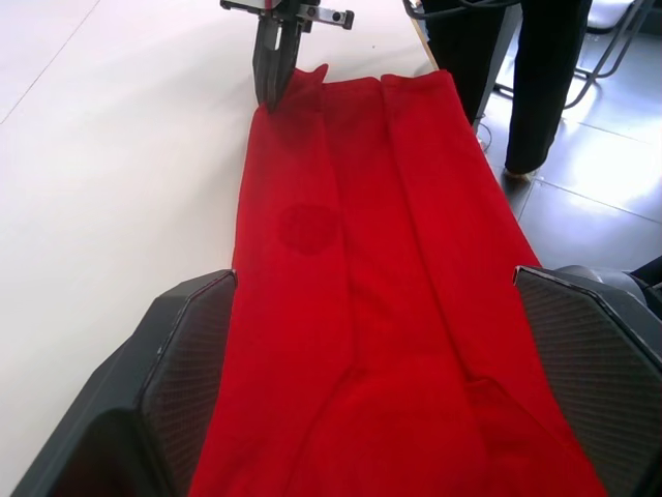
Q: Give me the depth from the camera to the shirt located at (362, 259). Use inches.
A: 10.1 inches
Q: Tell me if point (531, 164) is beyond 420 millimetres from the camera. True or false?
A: true
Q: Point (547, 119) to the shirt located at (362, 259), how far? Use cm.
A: 90.3 centimetres
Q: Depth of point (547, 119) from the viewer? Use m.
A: 0.948 metres
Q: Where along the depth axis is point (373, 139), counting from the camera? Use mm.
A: 327 millimetres
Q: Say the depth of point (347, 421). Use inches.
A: 7.6 inches
